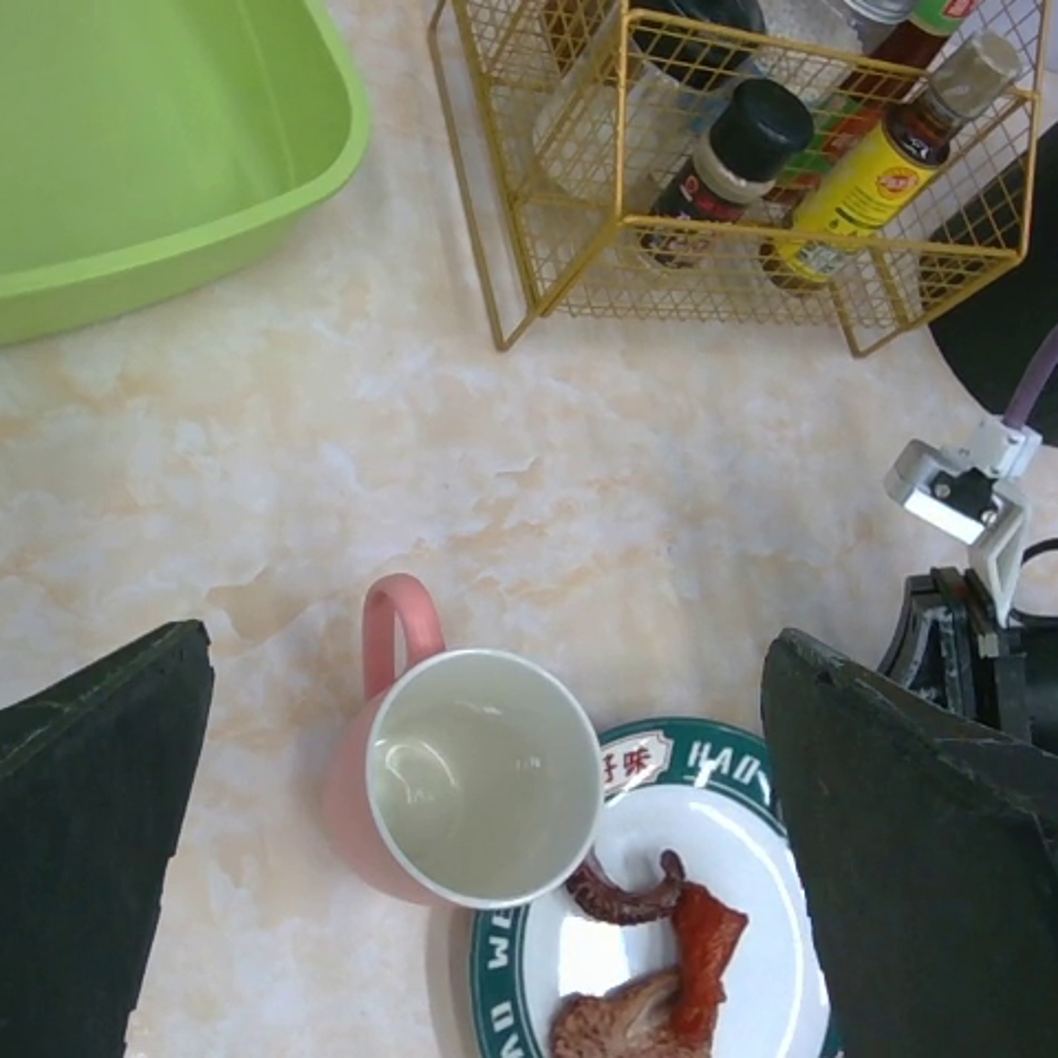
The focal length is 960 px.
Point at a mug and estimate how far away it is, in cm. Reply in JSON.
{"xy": [463, 783], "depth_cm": 37.9}
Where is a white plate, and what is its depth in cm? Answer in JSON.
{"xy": [691, 803], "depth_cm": 44.2}
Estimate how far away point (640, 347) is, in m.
0.529
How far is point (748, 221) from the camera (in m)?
0.531
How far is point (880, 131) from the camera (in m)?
0.452
